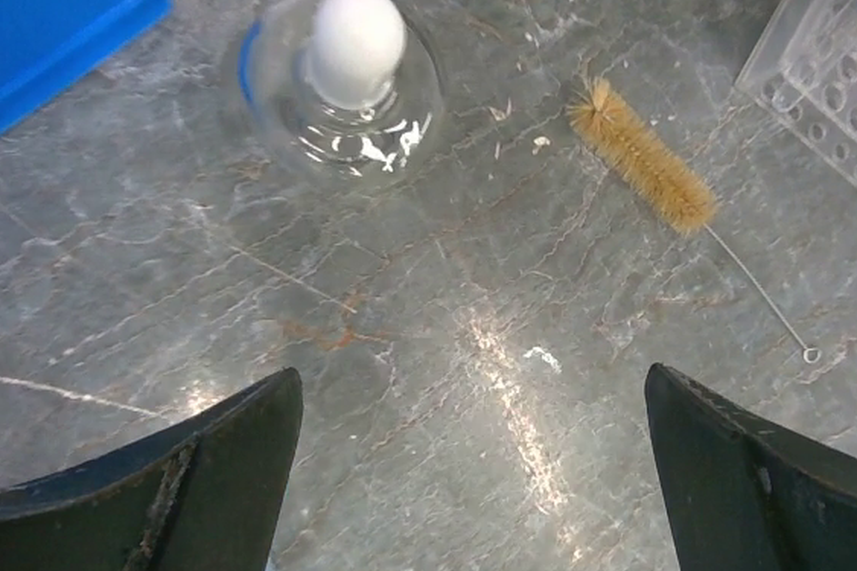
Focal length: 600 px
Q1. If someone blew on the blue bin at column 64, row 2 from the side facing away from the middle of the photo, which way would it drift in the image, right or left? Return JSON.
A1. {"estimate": "right"}

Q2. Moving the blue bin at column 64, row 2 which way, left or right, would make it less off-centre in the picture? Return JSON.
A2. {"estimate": "right"}

